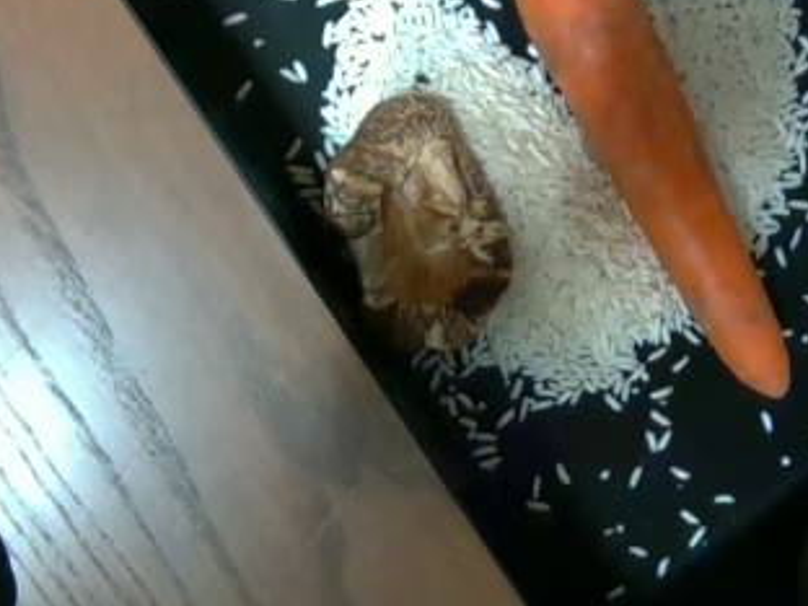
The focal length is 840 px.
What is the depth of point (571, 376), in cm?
24.0
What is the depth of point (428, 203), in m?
0.210
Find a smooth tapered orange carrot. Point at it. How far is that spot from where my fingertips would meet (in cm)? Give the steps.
Where the fingertips would meet: pixel (402, 564), depth ≈ 9.5 cm
Smooth tapered orange carrot: pixel (586, 16), depth ≈ 20.9 cm
Forward = object depth − fingertip depth = 20.9 − 9.5 = 11.4 cm
Right of the fingertips ≈ 4.5 cm
Down from the fingertips ≈ -9.6 cm
Distance = √(forward² + right² + down²) = √(11.4² + 4.5² + (-9.6)²) = 15.6 cm
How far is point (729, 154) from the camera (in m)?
0.244
